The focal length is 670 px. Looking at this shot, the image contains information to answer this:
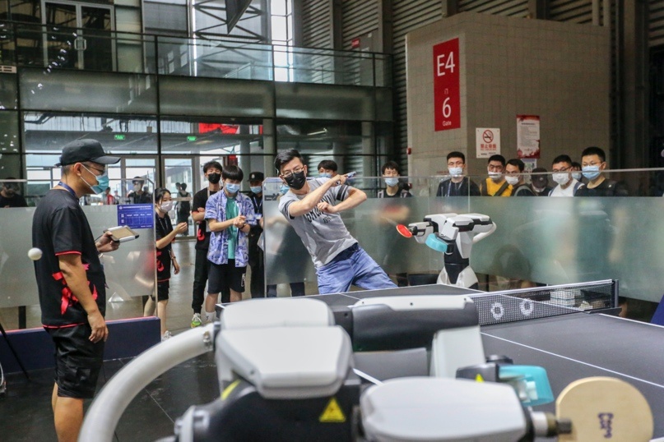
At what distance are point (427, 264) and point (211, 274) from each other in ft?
7.36

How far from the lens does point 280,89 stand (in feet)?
47.2

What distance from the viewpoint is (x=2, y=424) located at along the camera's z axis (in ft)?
13.6

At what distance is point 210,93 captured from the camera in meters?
13.8

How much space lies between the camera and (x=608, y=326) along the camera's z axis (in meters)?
2.69

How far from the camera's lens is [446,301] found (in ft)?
3.52

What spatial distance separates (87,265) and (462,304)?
8.17 ft

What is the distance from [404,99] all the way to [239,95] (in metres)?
3.79

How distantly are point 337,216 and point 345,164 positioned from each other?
34.5ft

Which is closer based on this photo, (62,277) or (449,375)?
(449,375)

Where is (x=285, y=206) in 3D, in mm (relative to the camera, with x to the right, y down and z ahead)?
(-322, -101, 4652)

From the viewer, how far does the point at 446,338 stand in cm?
107

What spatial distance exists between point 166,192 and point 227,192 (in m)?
0.66

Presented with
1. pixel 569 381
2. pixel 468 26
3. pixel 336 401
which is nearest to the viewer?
pixel 336 401

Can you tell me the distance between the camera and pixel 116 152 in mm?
13055

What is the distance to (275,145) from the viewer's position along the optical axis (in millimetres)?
14516

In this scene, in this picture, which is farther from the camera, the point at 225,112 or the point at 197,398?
the point at 225,112

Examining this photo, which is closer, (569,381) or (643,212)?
(569,381)

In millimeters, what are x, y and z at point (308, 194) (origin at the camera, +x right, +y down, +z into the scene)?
(-165, -185, 4598)

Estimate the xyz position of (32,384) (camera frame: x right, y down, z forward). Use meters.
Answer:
(-2.26, 1.23, 5.01)

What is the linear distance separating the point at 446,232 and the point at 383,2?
1096 centimetres

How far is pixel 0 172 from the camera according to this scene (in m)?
12.0

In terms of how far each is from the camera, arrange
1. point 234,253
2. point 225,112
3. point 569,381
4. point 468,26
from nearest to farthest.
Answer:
point 569,381, point 234,253, point 468,26, point 225,112
